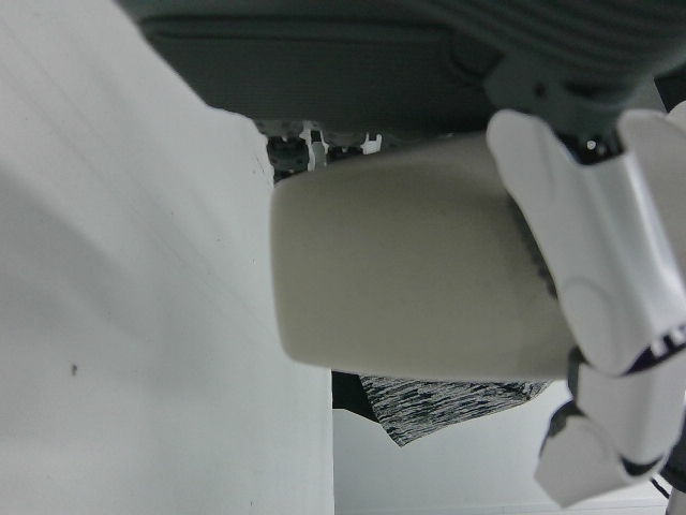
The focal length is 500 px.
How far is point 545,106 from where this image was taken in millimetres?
74

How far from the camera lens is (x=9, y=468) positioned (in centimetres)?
23.9

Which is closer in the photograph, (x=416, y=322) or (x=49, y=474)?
(x=416, y=322)

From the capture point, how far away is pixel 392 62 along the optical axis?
0.280ft

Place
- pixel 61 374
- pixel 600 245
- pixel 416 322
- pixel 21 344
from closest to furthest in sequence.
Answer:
pixel 600 245
pixel 416 322
pixel 21 344
pixel 61 374

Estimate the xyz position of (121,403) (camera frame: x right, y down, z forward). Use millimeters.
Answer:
(-147, 98, 327)

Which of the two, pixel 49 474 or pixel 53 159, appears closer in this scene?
pixel 49 474

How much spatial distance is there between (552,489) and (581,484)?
11 millimetres

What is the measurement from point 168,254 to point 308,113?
1.112 ft

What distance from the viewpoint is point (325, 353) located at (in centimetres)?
12.4

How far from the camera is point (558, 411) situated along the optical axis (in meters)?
0.104

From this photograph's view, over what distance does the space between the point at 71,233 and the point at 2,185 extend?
0.053 m

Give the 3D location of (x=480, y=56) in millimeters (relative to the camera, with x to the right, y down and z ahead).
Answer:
(22, -33, 82)

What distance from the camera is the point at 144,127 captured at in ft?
1.286

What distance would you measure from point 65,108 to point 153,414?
217 millimetres

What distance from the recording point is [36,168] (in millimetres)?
273

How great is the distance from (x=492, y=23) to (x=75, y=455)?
0.316 metres

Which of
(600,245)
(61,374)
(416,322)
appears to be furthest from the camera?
(61,374)

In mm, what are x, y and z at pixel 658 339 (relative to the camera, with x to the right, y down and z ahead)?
(51, 14, 80)

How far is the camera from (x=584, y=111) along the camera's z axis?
0.228 feet

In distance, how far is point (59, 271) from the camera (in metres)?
0.283

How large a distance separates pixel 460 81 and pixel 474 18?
26 mm

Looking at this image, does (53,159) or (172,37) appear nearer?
(172,37)
